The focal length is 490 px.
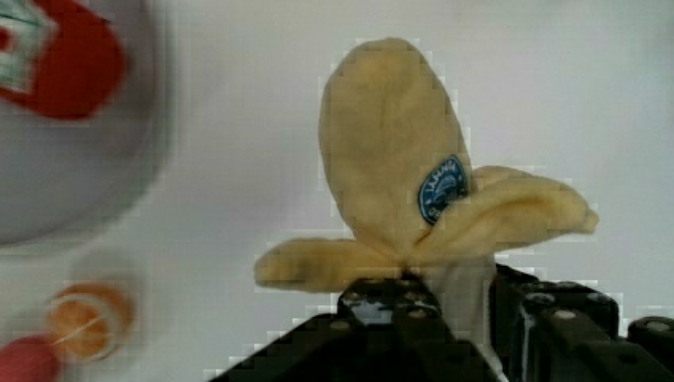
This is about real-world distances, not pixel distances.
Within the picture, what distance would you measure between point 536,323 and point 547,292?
0.011 meters

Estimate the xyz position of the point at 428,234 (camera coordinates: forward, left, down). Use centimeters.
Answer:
(15.1, -2.5, 1.5)

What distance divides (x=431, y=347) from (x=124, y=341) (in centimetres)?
33.0

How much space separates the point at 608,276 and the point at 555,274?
35 millimetres

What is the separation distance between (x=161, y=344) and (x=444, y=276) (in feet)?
0.921

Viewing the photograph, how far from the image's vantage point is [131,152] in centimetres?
36.2

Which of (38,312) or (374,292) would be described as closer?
(374,292)

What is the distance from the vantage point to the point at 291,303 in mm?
349

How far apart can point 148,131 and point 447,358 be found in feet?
1.079

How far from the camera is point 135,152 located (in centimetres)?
36.2

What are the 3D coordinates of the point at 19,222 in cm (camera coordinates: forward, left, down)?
(35.9, 24.0, 2.7)

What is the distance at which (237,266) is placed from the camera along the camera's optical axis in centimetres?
35.4

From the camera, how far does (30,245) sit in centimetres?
36.7

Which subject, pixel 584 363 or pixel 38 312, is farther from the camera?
pixel 38 312

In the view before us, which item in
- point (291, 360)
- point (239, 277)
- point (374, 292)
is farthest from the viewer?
point (239, 277)

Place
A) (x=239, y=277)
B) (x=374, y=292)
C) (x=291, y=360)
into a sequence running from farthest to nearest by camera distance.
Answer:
1. (x=239, y=277)
2. (x=374, y=292)
3. (x=291, y=360)

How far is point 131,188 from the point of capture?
1.190 feet

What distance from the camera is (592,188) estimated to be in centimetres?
34.1

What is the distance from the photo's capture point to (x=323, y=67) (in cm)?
35.6

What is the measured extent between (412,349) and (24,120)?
14.34 inches

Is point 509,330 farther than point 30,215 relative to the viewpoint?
No

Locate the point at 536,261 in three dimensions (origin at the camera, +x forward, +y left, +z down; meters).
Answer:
(0.341, -0.131, 0.053)

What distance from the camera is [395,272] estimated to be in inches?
5.75
